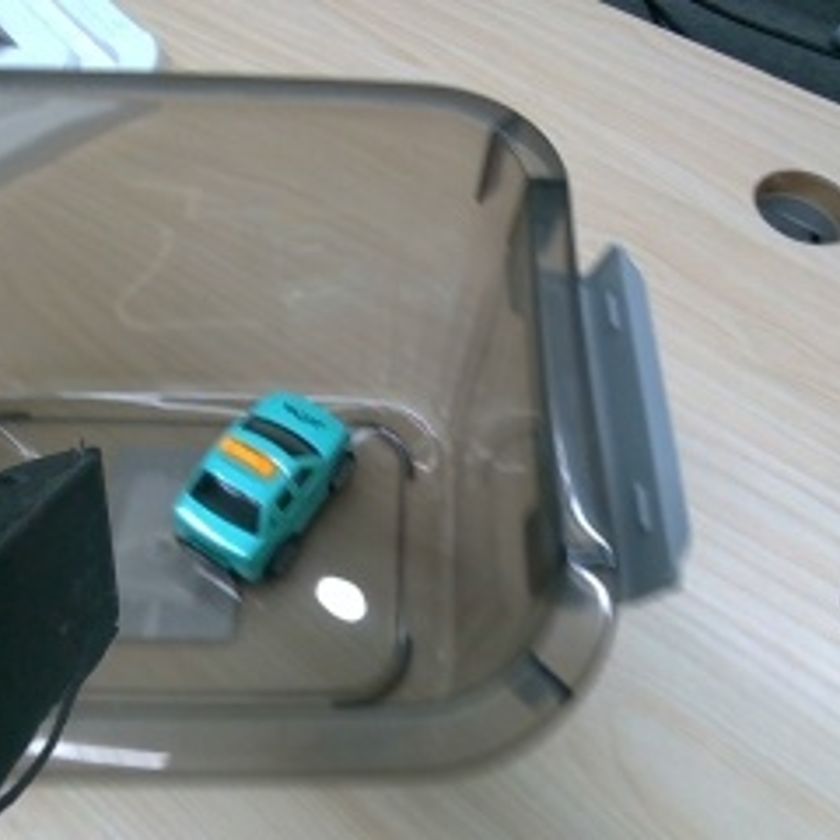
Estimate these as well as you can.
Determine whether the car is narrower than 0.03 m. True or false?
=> False
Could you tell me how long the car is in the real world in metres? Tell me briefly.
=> Maybe 0.065 m.
